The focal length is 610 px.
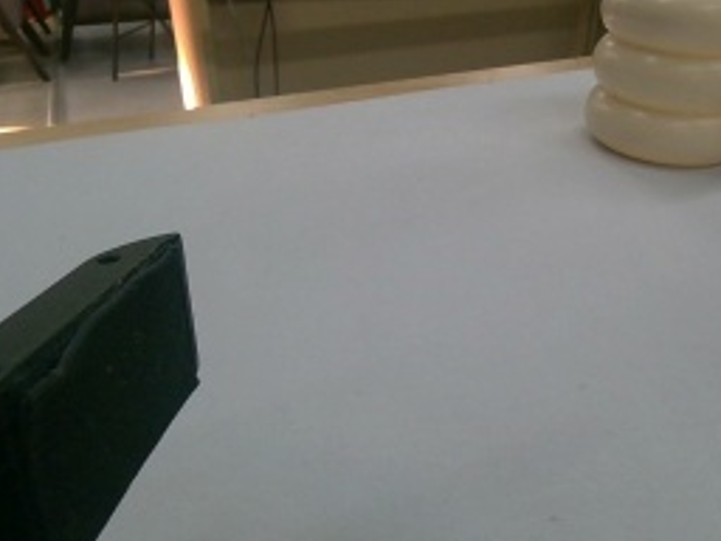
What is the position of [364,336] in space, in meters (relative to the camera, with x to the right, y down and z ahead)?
(0.002, 0.024, 0.225)

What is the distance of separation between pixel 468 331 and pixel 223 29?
4.770ft

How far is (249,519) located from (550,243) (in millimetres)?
178

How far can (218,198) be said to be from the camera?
1.063ft

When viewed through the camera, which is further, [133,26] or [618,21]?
[133,26]

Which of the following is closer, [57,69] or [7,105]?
[7,105]

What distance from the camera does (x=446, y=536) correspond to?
0.511 feet

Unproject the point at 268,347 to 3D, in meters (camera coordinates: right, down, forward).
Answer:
(-0.031, 0.027, 0.222)

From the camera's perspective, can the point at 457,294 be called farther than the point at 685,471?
Yes

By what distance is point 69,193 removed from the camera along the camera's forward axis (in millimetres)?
335

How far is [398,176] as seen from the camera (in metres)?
0.344

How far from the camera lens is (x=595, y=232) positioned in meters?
0.284

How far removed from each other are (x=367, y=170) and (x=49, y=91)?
3021 millimetres

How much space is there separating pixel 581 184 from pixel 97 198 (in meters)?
0.257

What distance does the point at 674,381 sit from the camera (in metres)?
0.197

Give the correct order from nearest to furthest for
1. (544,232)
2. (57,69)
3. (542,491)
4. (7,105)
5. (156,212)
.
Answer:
(542,491) < (544,232) < (156,212) < (7,105) < (57,69)

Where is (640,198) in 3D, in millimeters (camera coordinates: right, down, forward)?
(150, -38, 311)

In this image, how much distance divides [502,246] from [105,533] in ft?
0.614

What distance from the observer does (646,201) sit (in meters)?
0.309

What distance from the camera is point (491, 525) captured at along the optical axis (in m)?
0.157

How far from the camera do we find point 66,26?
3.427 metres

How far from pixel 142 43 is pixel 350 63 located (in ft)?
7.434

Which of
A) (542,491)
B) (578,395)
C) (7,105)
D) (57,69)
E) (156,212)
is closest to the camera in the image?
(542,491)
